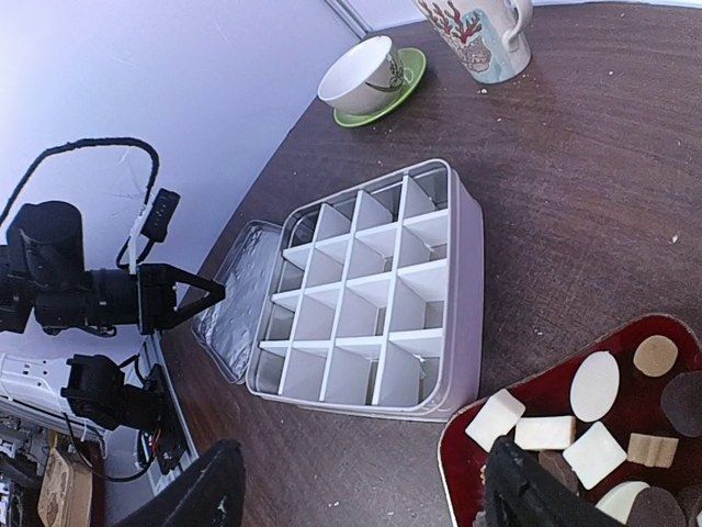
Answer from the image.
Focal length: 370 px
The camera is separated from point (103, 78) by 448 mm.
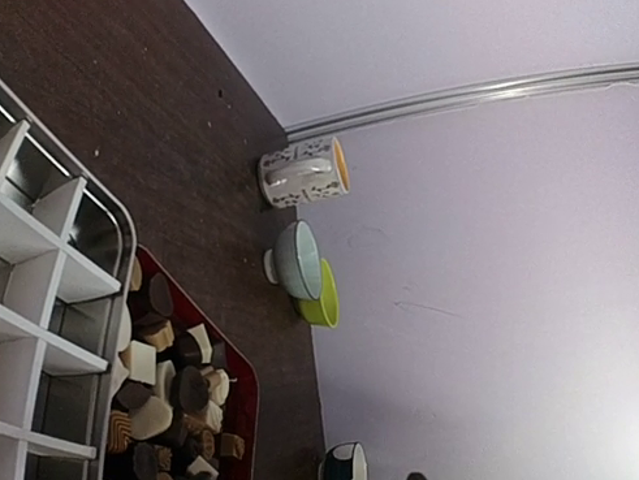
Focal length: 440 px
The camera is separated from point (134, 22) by 372 mm.
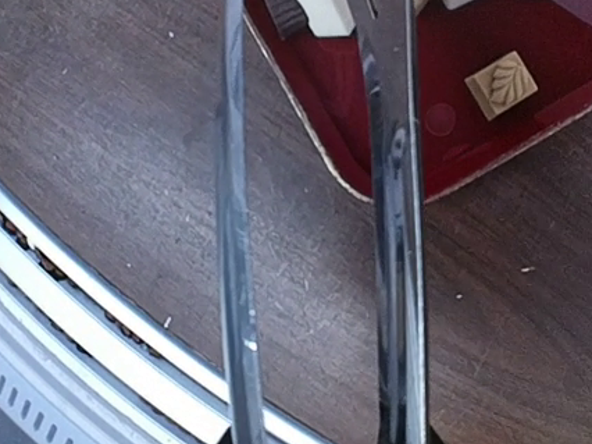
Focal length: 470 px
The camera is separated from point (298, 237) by 203 mm.
